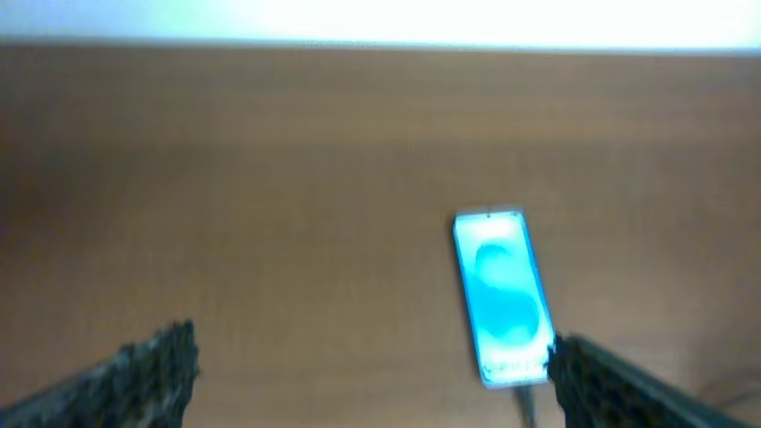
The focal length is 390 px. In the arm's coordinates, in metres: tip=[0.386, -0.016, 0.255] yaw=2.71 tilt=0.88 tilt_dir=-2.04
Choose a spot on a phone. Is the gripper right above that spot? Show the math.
Phone: at (511, 325)
Spot straight below the gripper: (363, 376)
Offset right in the picture ≈ 0.134 m
Offset up in the picture ≈ 0.045 m
Picture right, in the arm's axes = (cos(yaw), sin(yaw)) = (cos(2.71), sin(2.71)) = (-0.908, 0.418)
Picture up, in the arm's axes = (-sin(yaw), cos(yaw)) = (-0.418, -0.908)
Move = offset right · picture right + offset up · picture up = 0.134 · (-0.908, 0.418) + 0.045 · (-0.418, -0.908) = (-0.140, 0.015) m
Goal = tip + move = (0.386, -0.016) + (-0.140, 0.015) = (0.246, -0.001) m
Distance to move = √((-0.140)² + 0.015²) = 0.141 m
Lined up (within 0.02 m)? 0.141 ≥ 0.02, so no
